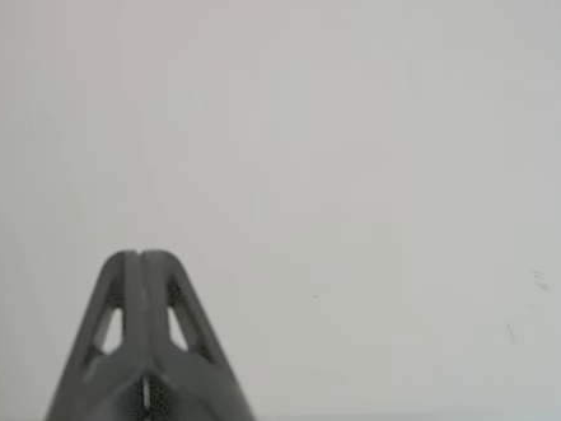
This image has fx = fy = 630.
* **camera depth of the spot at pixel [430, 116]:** 556 mm
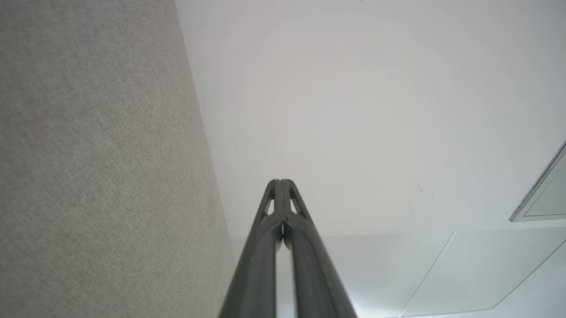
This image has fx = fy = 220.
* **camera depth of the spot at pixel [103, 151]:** 175 mm
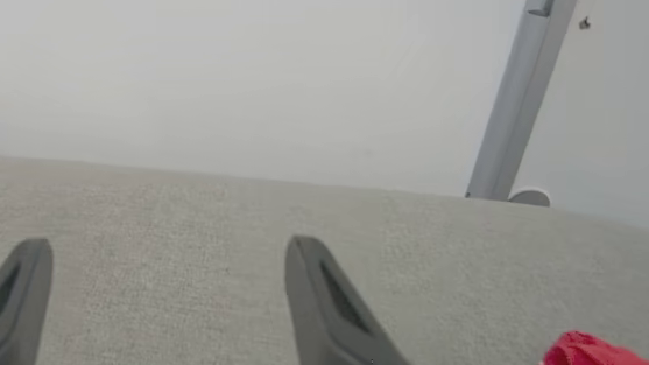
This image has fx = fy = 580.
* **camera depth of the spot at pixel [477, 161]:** 657 mm
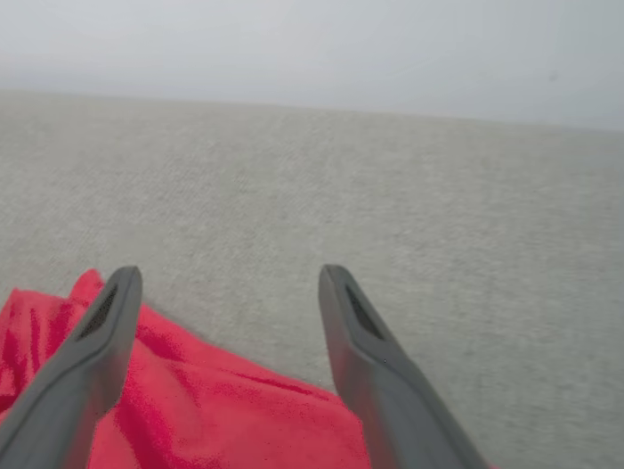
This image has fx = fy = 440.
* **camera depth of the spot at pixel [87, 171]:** 313 mm
